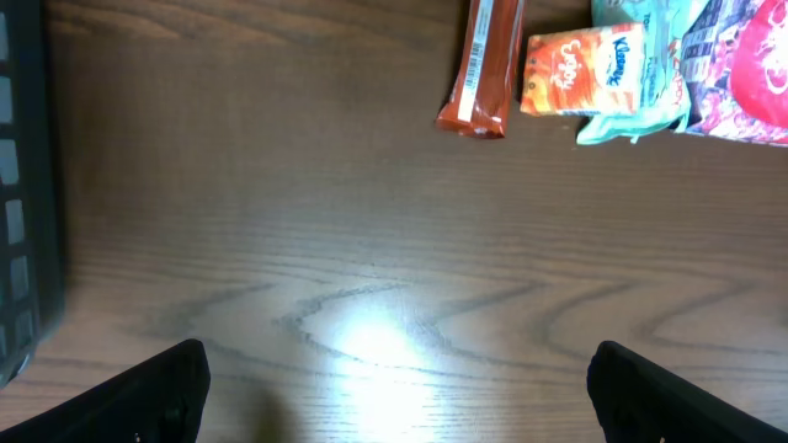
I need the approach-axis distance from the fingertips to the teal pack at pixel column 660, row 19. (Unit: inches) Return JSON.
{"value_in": 8.7}

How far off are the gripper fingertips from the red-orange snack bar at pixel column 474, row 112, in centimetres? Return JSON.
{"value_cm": 22.6}

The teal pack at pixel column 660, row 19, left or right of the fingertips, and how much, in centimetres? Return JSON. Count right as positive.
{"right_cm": 17.2}

